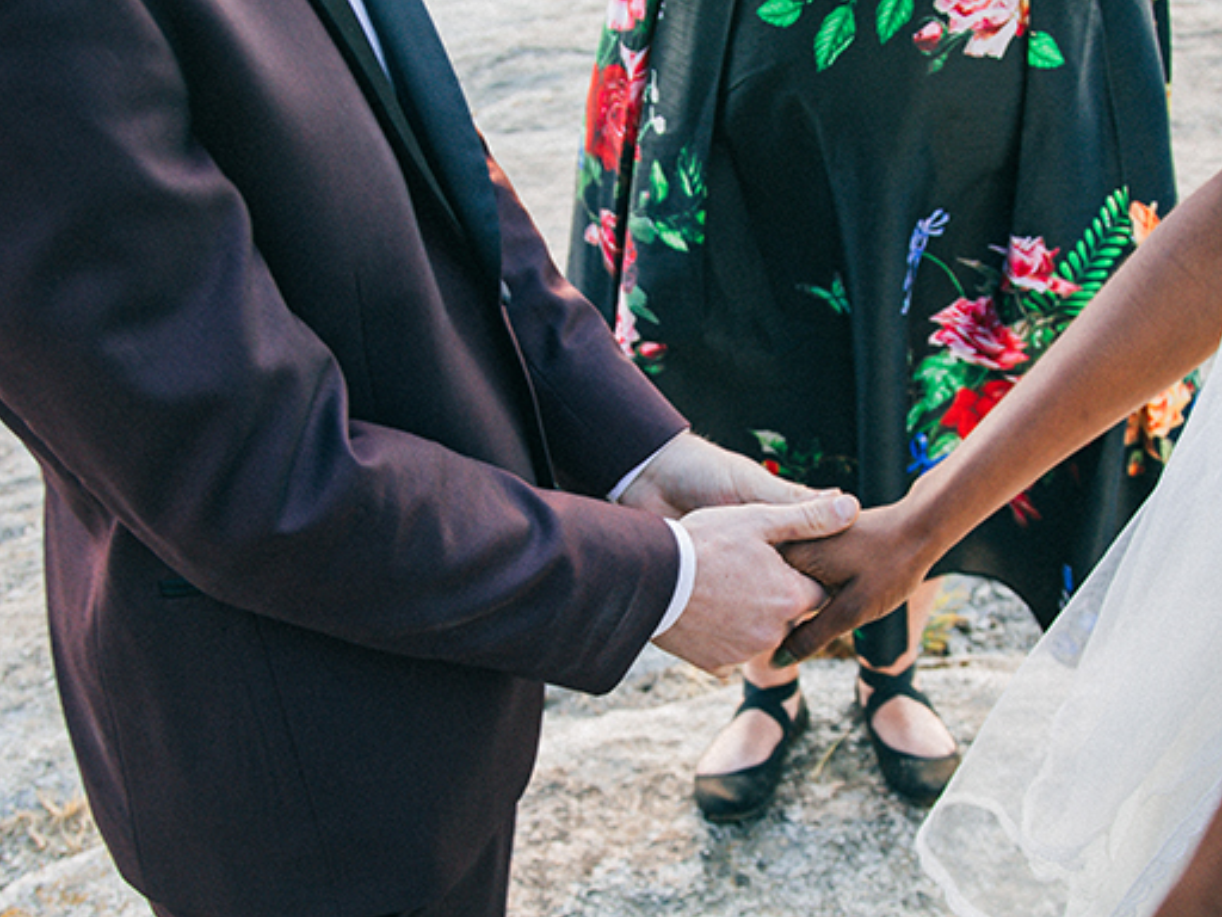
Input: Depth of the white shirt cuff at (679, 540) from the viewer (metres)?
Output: 1.005 m or so.
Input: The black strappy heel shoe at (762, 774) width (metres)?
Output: I'd say 0.073 m.
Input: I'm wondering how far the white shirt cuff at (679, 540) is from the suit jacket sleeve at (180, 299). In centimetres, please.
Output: ~33.2 cm
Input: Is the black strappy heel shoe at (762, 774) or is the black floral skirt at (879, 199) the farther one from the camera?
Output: The black strappy heel shoe is farther.
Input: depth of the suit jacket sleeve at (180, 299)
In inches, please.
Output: Around 31.3 in.
